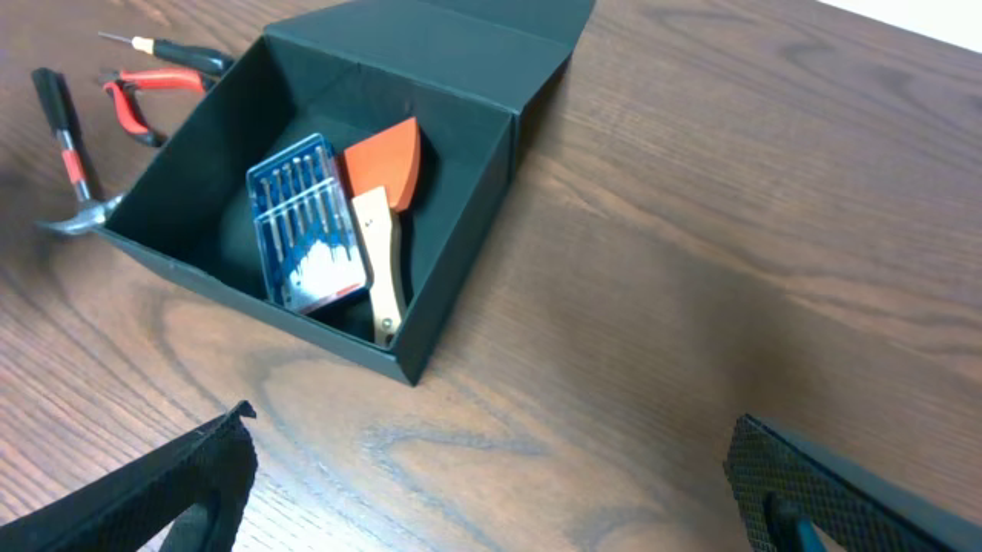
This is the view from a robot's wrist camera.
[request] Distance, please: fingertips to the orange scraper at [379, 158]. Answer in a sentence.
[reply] I estimate 31.2 centimeters.
